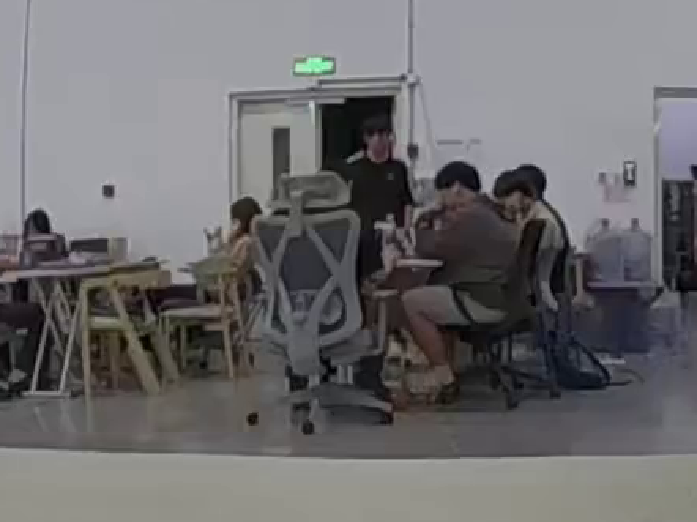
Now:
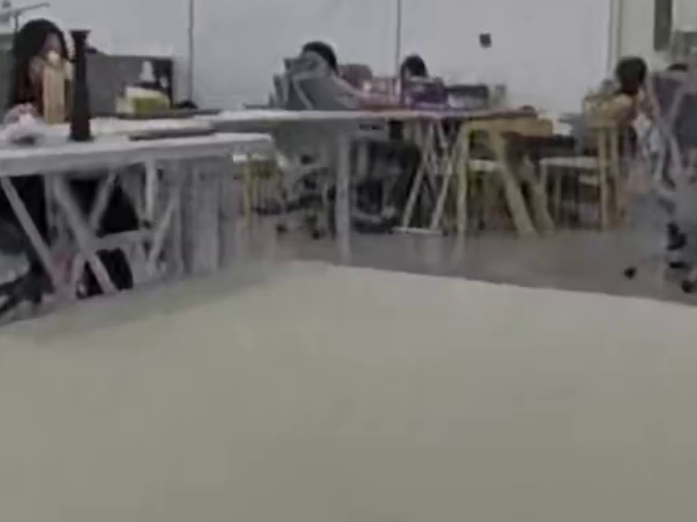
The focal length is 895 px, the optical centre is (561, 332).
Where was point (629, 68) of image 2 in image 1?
[243, 212]
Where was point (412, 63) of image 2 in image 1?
[36, 219]
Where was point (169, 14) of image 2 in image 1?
out of view
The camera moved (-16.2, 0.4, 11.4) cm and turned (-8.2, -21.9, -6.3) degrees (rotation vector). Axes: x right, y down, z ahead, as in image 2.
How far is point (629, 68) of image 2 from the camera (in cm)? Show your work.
Match in image 1: (243, 212)
Lens distortion: too large to triangulate
Depth ≈ 595.1 cm
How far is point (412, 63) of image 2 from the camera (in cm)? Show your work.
Match in image 1: (36, 219)
Lens distortion: too large to triangulate
Depth ≈ 730.9 cm
